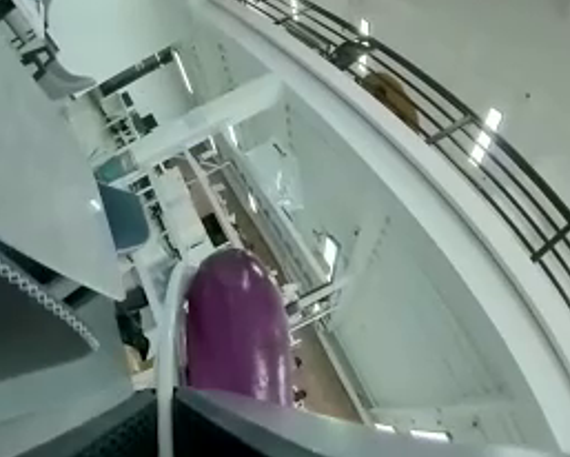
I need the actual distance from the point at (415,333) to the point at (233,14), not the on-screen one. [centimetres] 464.5 centimetres
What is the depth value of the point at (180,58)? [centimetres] 589.6 centimetres
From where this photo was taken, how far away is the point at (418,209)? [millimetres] 2652 millimetres
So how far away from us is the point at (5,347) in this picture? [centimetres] 27.4 centimetres
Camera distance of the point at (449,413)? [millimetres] 3520 millimetres
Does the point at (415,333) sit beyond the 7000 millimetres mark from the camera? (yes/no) no
